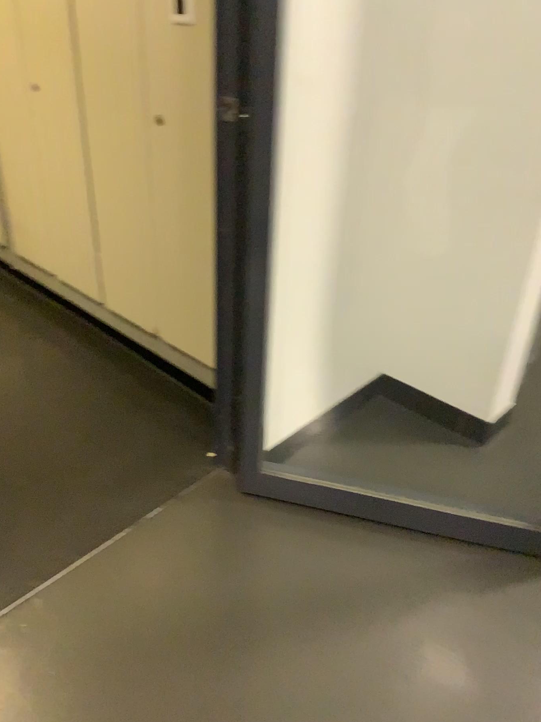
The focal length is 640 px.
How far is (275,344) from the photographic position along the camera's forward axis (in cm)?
191

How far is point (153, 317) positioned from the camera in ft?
7.55

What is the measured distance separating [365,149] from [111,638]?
59.6 inches

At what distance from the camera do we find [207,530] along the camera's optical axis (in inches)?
72.1

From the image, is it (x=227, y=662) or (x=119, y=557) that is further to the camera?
(x=119, y=557)

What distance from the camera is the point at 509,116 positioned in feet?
5.75

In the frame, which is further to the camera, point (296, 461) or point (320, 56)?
point (296, 461)

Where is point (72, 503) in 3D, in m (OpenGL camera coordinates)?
(-0.59, -0.42, -1.89)

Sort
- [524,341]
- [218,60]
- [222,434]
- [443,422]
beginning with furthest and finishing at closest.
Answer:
[524,341]
[443,422]
[222,434]
[218,60]

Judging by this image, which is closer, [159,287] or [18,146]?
[159,287]

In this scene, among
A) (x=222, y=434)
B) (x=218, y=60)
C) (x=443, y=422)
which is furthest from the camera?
(x=443, y=422)

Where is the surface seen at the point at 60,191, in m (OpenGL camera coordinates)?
(-0.81, 0.65, -2.43)

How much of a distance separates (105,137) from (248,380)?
3.25 feet

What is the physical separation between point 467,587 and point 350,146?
4.12 feet

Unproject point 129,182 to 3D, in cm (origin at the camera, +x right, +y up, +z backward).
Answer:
(-47, 59, -210)

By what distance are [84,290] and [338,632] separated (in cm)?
168

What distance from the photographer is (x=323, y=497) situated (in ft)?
6.20

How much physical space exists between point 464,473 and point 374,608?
0.64 meters

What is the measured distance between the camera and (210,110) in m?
1.53

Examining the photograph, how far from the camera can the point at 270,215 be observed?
5.46 feet

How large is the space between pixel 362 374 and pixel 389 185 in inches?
27.7

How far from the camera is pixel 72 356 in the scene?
2592mm

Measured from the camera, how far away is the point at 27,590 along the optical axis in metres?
1.63
